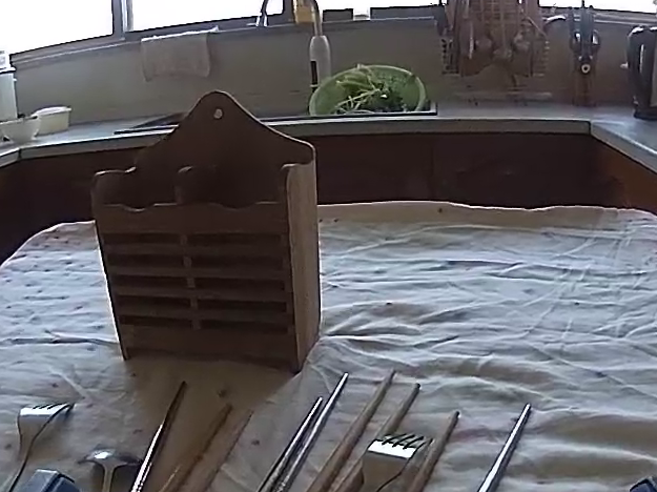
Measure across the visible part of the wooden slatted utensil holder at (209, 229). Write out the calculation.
True span ≈ 18.6 cm
Opposite edges: (201, 100), (209, 357)
Apparent span = √((209 − 201)² + (357 − 100)²) = 257 px
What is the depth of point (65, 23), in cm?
210.5
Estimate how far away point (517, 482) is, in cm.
30.7
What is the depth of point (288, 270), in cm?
41.2
